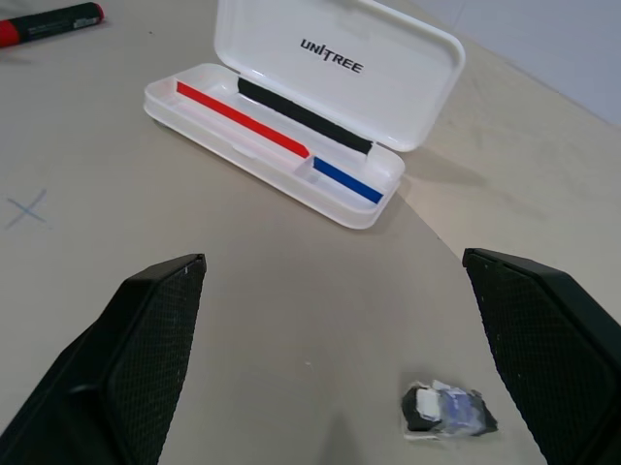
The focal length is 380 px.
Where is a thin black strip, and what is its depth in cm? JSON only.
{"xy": [262, 96], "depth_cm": 34.9}
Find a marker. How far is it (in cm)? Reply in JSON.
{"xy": [29, 28], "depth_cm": 33.4}
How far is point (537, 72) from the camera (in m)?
0.596
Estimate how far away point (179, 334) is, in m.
0.083
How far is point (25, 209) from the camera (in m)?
0.213
